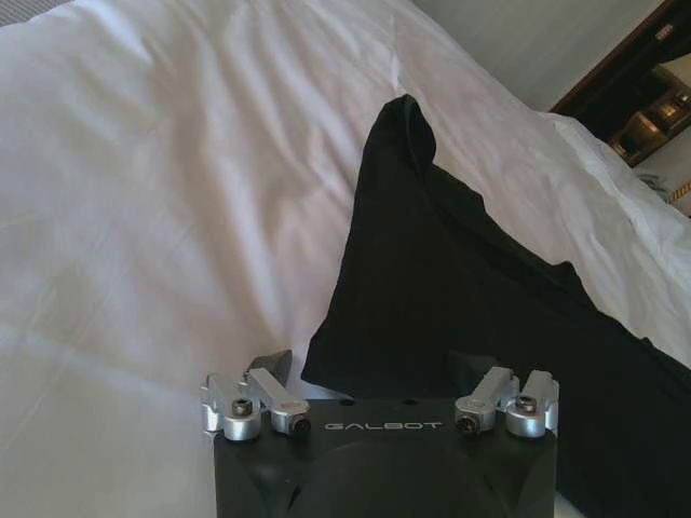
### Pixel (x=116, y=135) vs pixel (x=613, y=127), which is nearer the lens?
pixel (x=116, y=135)

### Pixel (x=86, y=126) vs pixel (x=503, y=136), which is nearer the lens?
pixel (x=86, y=126)

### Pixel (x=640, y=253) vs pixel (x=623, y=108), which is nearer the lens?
pixel (x=640, y=253)

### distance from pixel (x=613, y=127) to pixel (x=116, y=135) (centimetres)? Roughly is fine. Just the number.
386

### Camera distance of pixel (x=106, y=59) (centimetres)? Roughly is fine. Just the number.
26

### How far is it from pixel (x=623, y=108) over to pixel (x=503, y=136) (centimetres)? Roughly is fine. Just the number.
312

